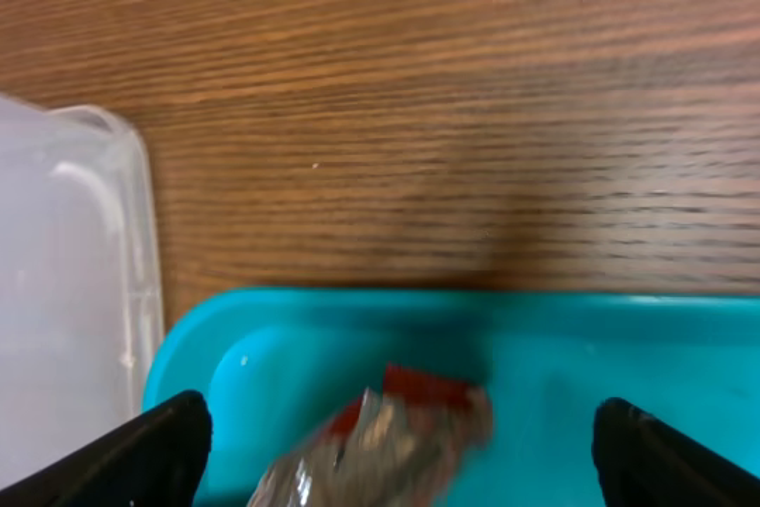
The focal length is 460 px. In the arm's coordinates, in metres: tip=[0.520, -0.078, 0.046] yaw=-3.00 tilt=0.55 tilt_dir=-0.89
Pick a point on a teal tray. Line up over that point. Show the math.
Teal tray: at (732, 365)
Where the gripper would land: (427, 386)
Error right in the image ~ 0.076 m
Error up in the image ~ 0.006 m
Image right, in the arm's axes = (cos(yaw), sin(yaw)) = (cos(-3.00), sin(-3.00)) = (-0.990, -0.141)
Image up, in the arm's axes = (-sin(yaw), cos(yaw)) = (0.141, -0.990)
Move = error right * image right + error up * image up = 0.076 * (-0.990, -0.141) + 0.006 * (0.141, -0.990) = (-0.074, -0.017) m
New position = tip + move = (0.520, -0.078) + (-0.074, -0.017) = (0.446, -0.095) m
Distance to move = sqrt((-0.074)**2 + (-0.017)**2) = 0.076 m
Lined up before moving (within 0.02 m)? 0.076 >= 0.02, so no
